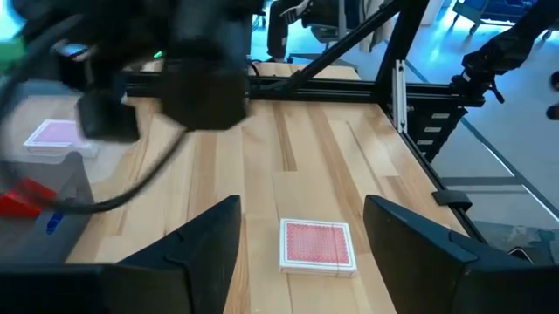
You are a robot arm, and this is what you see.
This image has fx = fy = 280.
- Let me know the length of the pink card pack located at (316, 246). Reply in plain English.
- around 3.6 in
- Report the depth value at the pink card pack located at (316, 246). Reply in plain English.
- It's about 13.6 in away.
